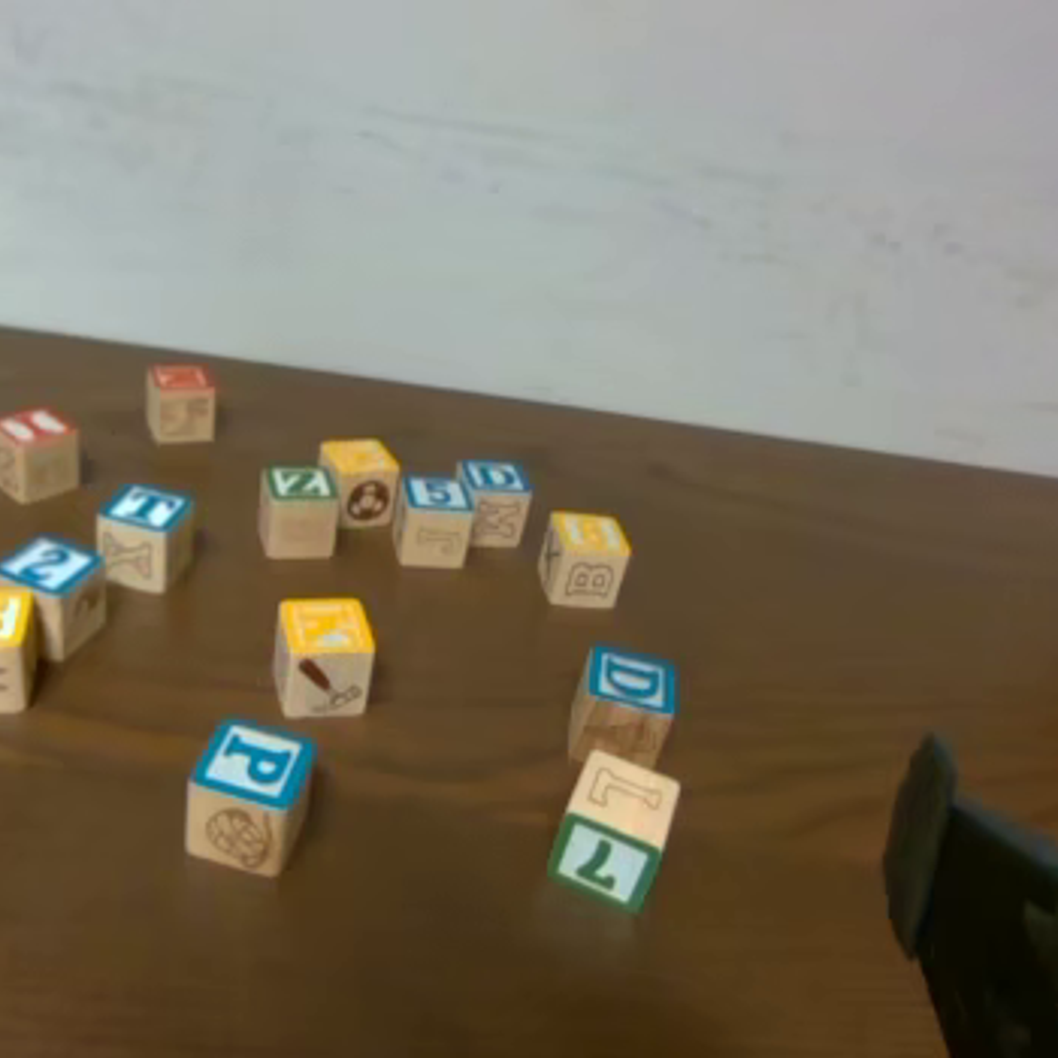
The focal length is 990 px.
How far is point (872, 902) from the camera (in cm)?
31.7
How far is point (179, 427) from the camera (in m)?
0.503
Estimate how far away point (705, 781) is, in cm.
35.3
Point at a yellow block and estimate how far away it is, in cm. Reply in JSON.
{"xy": [324, 621], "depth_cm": 34.4}
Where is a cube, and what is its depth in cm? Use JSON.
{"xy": [258, 760], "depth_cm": 28.7}
